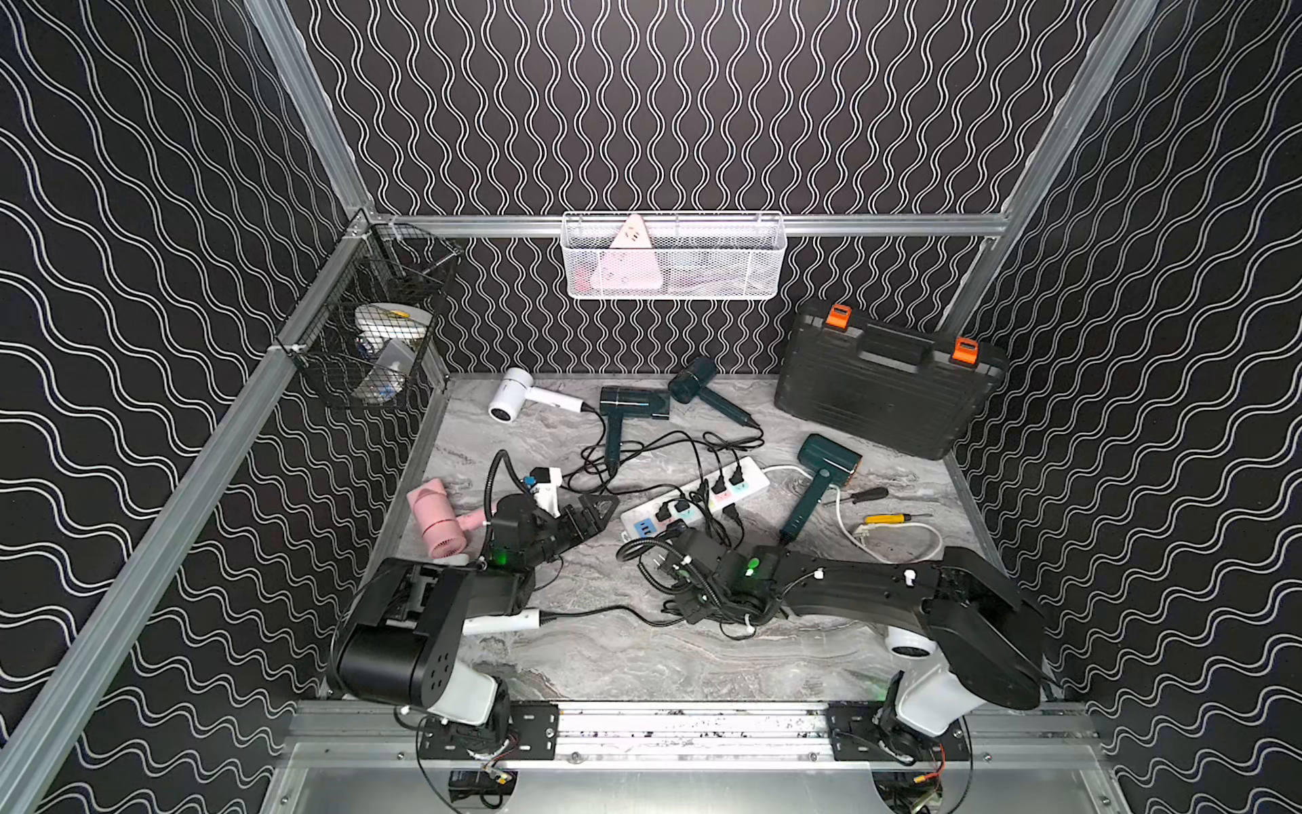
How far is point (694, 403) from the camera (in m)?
1.18
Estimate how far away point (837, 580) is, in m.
0.54
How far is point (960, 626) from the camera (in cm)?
44.0
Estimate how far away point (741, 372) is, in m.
1.26
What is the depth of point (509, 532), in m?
0.71
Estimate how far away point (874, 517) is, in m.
0.98
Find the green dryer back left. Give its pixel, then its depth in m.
(617, 402), 1.109 m
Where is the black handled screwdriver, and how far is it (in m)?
(879, 492), 1.021 m
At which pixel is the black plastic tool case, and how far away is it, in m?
(918, 393), 0.947 m
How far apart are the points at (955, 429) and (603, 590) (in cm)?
73.2
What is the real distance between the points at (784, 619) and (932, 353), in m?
0.57
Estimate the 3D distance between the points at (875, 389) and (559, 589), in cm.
70.0
